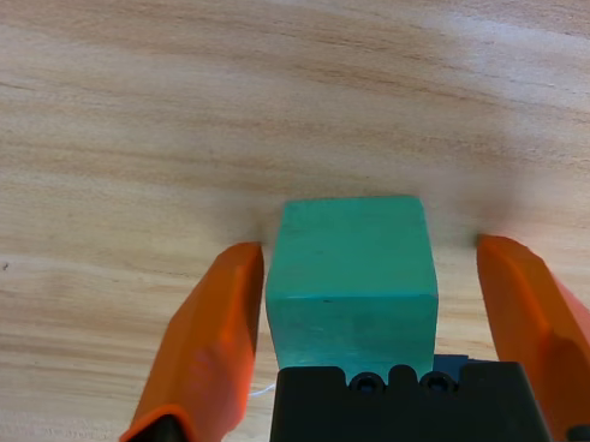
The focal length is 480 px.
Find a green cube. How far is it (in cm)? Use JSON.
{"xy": [351, 293], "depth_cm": 10.7}
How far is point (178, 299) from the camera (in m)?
0.168
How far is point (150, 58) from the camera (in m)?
0.118
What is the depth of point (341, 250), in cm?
11.9
